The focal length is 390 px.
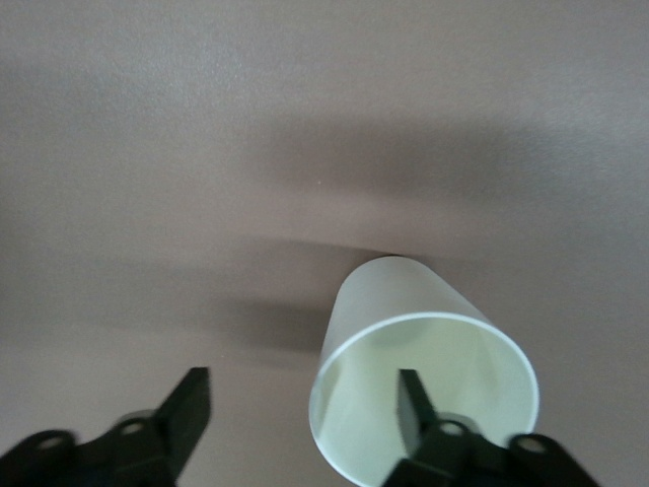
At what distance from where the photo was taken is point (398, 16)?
16.7 centimetres

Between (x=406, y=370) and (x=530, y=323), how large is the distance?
102mm

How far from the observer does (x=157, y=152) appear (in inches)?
7.28

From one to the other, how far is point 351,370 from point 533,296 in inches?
4.14

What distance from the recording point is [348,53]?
6.74 inches

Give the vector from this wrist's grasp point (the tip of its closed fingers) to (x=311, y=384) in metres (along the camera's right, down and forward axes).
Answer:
(0.001, 0.017, 0.063)

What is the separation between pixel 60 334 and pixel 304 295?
0.138 meters

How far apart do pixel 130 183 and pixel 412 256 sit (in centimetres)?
14.4

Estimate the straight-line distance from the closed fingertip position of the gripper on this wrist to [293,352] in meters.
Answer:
0.055

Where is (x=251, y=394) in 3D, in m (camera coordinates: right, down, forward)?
(-0.044, 0.085, 0.228)

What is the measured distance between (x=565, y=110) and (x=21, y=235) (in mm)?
271

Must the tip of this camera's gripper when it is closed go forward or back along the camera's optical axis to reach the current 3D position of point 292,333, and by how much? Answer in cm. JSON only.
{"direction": "forward", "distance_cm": 5.1}

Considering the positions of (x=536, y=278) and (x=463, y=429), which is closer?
(x=463, y=429)

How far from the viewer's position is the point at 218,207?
193mm

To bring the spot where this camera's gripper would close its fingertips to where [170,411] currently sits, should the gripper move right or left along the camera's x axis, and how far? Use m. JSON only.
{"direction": "left", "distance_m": 0.039}

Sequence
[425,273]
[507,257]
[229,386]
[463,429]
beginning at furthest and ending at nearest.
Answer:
[229,386] > [507,257] > [425,273] > [463,429]

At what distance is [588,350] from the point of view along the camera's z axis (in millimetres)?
217

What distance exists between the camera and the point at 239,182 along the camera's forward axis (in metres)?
0.189

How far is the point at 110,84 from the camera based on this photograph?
0.176 metres

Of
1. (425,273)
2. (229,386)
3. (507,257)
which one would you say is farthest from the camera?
(229,386)

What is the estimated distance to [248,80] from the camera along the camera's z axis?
175 mm

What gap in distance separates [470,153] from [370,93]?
0.054 metres

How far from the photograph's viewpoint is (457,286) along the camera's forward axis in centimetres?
20.5

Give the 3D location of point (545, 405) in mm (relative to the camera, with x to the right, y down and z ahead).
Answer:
(128, 93, 229)

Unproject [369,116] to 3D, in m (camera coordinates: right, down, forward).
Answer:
(0.019, -0.060, 0.179)

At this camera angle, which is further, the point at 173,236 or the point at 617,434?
the point at 617,434
